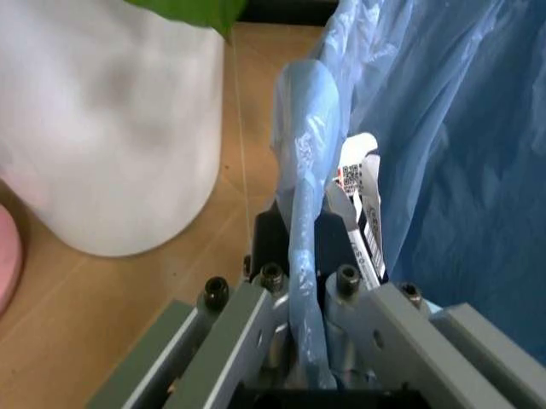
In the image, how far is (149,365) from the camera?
70mm

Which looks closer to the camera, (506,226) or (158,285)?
(506,226)

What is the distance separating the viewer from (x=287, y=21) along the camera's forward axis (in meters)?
0.788

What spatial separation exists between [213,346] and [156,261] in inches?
17.74

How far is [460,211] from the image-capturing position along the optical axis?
0.207 m

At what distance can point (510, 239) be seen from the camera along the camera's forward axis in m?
0.189

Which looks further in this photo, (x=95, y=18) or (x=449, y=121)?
(x=95, y=18)

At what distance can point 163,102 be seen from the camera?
30.5cm

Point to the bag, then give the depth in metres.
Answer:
[444, 129], 0.191 metres

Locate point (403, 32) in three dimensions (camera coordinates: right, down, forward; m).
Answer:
(0.079, -0.078, 0.165)

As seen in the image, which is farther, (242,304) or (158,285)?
(158,285)

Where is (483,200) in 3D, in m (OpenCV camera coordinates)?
(0.152, -0.002, 0.196)

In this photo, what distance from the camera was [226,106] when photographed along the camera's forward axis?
643 millimetres

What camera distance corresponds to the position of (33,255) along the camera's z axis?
450 millimetres

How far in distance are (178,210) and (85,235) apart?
0.457 feet

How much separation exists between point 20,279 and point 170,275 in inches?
8.99

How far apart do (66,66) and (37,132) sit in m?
0.078

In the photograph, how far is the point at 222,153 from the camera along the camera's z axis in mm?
589
